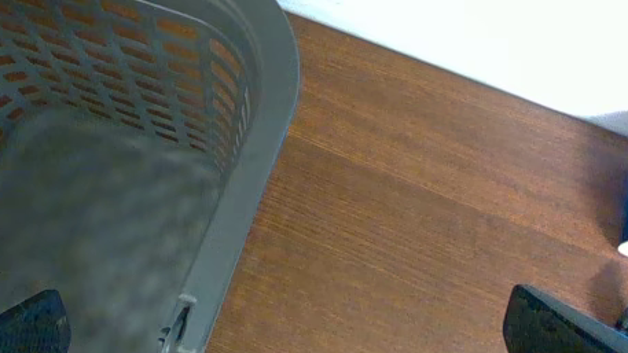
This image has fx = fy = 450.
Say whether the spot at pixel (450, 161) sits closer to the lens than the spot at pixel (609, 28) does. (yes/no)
no
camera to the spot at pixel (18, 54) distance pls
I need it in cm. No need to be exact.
35 centimetres
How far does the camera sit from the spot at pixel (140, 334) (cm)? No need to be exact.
40 centimetres
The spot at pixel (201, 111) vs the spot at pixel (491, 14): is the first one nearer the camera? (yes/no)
yes
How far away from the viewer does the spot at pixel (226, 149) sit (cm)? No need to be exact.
37 centimetres
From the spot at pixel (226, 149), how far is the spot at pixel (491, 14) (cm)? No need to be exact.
29 centimetres
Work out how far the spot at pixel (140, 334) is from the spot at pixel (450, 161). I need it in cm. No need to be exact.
36 centimetres
